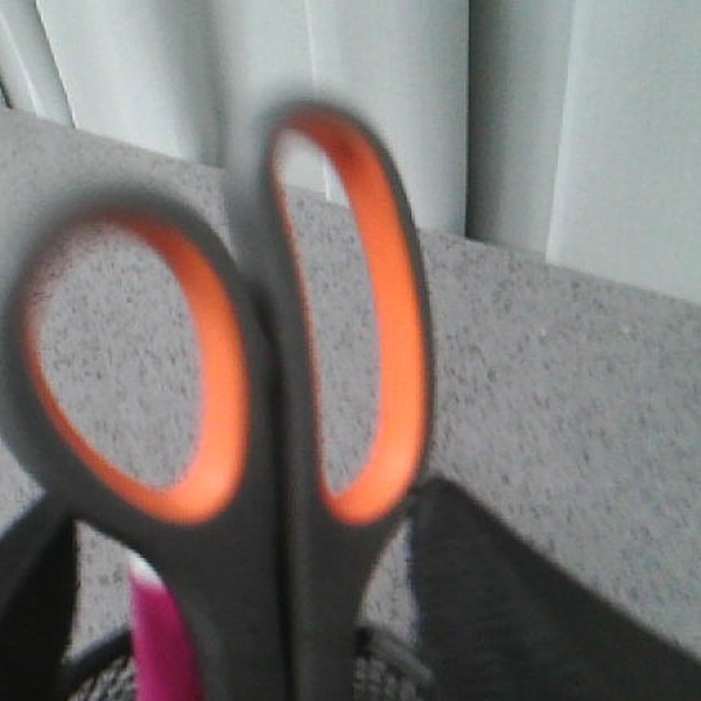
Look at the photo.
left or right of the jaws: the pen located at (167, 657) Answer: Looks like left.
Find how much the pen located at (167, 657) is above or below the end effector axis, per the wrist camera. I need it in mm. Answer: Just 12 mm down.
